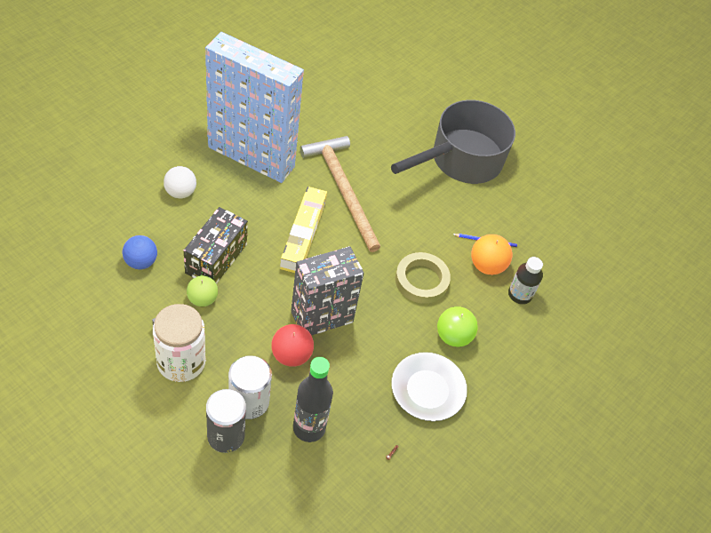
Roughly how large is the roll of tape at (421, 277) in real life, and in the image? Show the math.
True size ≈ 10.6 cm
Edge pixels: (397, 269), (447, 286)
Size in pixels = √((447 - 397)² + (286 - 269)²) = 53 px
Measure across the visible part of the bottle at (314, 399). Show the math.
True size ≈ 5.6 cm
Edge pixels: (297, 396), (331, 402)
Size in pixels = √((331 - 297)² + (402 - 396)²) = 35 px
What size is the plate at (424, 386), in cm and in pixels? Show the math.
True size ≈ 14.1 cm
Edge pixels: (392, 386), (466, 386)
Size in pixels = 466 - 392 = 74 px
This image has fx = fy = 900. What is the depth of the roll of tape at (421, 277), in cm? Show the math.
Distance from the camera = focal length · true size / size in pixels = 900 · 10.6 / 53 = 180.0 cm
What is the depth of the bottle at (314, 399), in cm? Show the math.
Distance from the camera = focal length · true size / size in pixels = 900 · 5.6 / 35 = 144.0 cm
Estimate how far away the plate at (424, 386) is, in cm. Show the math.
Distance from the camera = focal length · true size / size in pixels = 900 · 14.1 / 74 = 171.5 cm
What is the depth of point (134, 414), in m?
1.60
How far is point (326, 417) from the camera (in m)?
1.56
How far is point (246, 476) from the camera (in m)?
1.56
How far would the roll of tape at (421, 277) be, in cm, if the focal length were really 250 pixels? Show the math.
Distance from the camera = focal length · true size / size in pixels = 250 · 10.6 / 53 = 50.0 cm
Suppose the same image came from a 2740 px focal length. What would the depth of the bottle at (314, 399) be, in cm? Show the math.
Distance from the camera = focal length · true size / size in pixels = 2740 · 5.6 / 35 = 438.4 cm
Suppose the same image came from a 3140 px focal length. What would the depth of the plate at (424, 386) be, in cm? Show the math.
Distance from the camera = focal length · true size / size in pixels = 3140 · 14.1 / 74 = 598.3 cm
